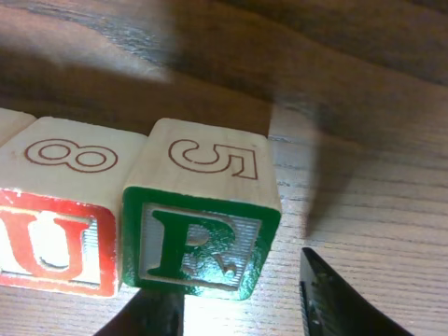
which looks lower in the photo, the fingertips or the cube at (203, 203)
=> the fingertips
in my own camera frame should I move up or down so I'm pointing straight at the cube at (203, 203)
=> up
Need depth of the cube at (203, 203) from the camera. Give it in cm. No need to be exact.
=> 6
